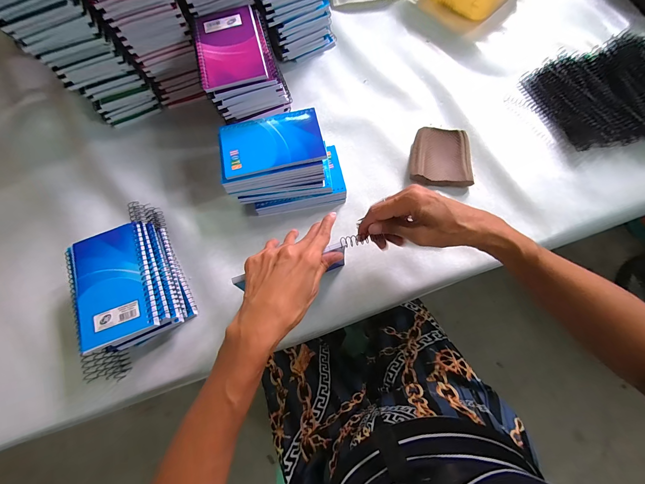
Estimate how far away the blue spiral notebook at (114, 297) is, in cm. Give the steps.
Edge pixels: (100, 233), (119, 342)
Physical span ≈ 12.8 cm
Apparent span = √((119 − 100)² + (342 − 233)²) = 111 px
Focal length ≈ 280 px
Depth = focal length × physical span ÷ apparent span = 280 × 12.8 ÷ 111 = 32.3 cm
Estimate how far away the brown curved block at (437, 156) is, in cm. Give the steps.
Edge pixels: (408, 158), (471, 158)
Physical span ≈ 9.2 cm
Apparent span = 471 − 408 = 63 px
Depth = focal length × physical span ÷ apparent span = 280 × 9.2 ÷ 63 = 40.9 cm
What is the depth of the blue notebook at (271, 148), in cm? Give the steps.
Edge pixels: (221, 155), (321, 133)
Physical span ≈ 13.4 cm
Apparent span = √((321 − 221)² + (155 − 133)²) = 102 px
Depth = focal length × physical span ÷ apparent span = 280 × 13.4 ÷ 102 = 36.8 cm
